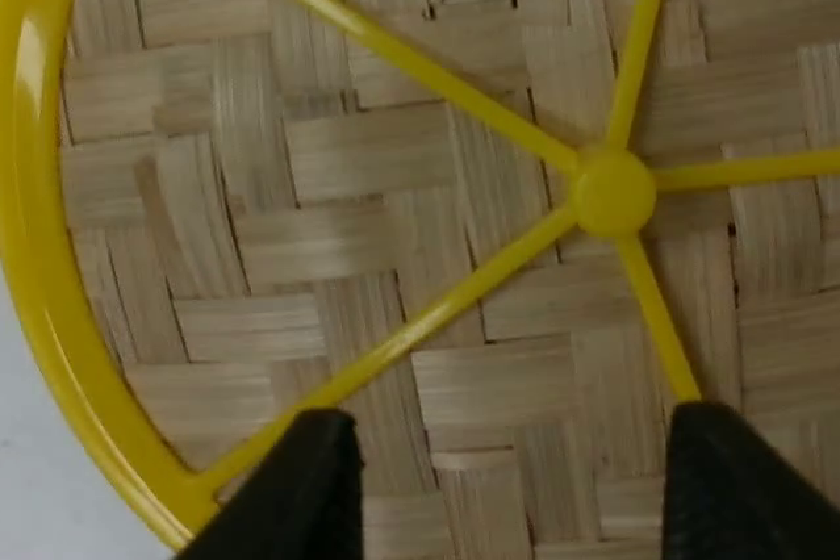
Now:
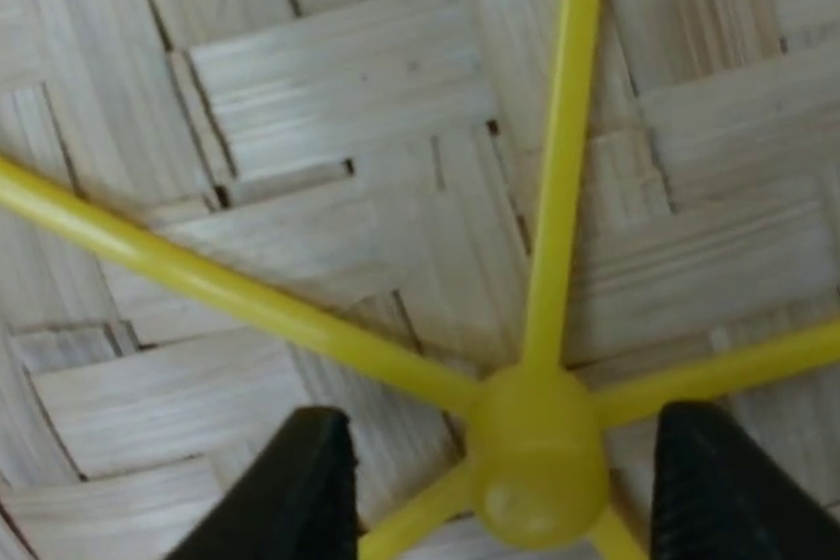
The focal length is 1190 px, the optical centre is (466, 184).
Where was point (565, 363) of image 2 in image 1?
[631, 149]
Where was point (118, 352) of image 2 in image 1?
[346, 112]
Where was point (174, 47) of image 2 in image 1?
out of view
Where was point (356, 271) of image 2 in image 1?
[509, 71]
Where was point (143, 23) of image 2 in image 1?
out of view
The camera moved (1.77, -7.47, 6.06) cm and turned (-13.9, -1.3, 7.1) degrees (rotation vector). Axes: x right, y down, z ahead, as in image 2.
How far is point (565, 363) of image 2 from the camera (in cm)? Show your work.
Match in image 1: (631, 149)
Lens distortion: small
With the camera's turn undone = (631, 149) rotated by (13.9, 1.3, -7.1) degrees = (642, -171)
Disparity in y = -171 - 363 = -534 px
Pixels from centre = -171 - 184 = -355 px
Depth = (focal length * move down - pixels from centre * move ahead) / disparity = (1190 * (-7.47) - (-355) * 6.06) / (-534) = (-8889.3 - (-2151.3)) / (-534) = -6738 / (-534) = 12.6 cm
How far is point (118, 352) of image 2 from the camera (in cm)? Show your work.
Match in image 1: (346, 112)
Lens distortion: small
With the camera's turn undone = (346, 112) rotated by (13.9, 1.3, -7.1) degrees = (342, -172)
Disparity in y = -172 - 352 = -524 px
Pixels from centre = -172 - 184 = -356 px
Depth = (focal length * move down - pixels from centre * move ahead) / disparity = (1190 * (-7.47) - (-356) * 6.06) / (-524) = (-8889.3 - (-2157.36)) / (-524) = -6731.94 / (-524) = 12.8 cm
